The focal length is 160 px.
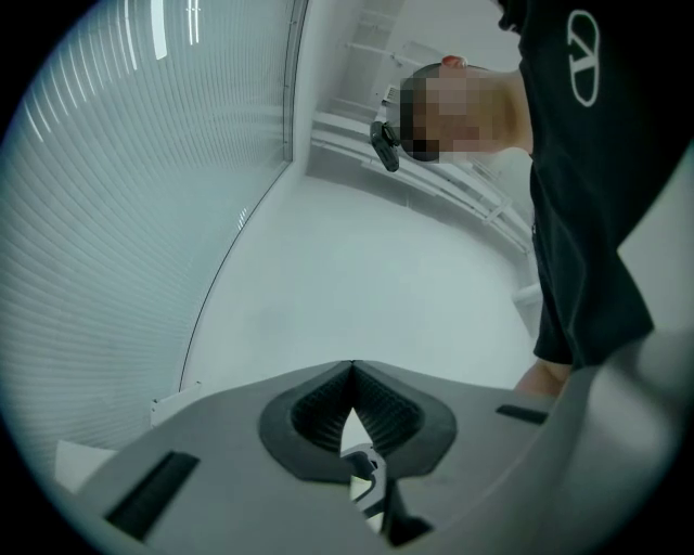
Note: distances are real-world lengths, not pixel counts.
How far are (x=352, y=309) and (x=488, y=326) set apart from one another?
1.406 m

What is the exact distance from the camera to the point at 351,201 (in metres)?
1.538

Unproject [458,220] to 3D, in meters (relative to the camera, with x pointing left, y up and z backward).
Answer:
(-1.481, 0.777, -1.904)

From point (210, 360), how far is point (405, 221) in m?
1.919

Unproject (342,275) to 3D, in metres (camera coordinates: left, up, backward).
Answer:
(0.046, 0.014, -1.163)

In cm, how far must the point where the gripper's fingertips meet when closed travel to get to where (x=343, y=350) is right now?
93.2

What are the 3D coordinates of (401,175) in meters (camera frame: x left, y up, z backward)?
(-0.546, 1.060, -1.476)

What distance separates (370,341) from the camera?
101.3 centimetres

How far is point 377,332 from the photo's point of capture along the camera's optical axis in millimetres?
1051

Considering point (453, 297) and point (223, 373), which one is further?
point (453, 297)

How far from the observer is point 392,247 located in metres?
1.388

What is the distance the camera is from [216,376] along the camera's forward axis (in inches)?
27.31

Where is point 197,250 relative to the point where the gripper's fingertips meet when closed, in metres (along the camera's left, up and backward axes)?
(0.621, 0.163, -0.412)

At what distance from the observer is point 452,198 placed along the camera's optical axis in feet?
5.008

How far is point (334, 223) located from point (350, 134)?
0.885 m

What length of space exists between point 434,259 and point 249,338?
63.89 inches

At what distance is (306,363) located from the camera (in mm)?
872

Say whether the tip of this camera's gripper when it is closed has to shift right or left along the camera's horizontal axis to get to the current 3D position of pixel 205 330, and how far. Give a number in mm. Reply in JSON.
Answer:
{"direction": "left", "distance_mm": 703}

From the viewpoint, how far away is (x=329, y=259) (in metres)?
1.195

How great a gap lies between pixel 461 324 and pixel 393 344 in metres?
0.709

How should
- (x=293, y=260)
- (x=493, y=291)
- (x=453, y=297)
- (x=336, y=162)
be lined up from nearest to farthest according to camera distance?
(x=293, y=260) → (x=453, y=297) → (x=493, y=291) → (x=336, y=162)

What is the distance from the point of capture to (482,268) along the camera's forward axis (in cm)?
162.1

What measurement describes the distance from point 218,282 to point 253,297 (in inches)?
10.99

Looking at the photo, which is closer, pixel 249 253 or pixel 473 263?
pixel 249 253

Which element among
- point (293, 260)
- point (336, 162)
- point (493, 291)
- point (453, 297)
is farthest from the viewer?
point (336, 162)

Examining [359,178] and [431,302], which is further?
[359,178]

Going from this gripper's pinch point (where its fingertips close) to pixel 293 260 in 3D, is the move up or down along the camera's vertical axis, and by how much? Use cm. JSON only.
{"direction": "up", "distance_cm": 17.6}
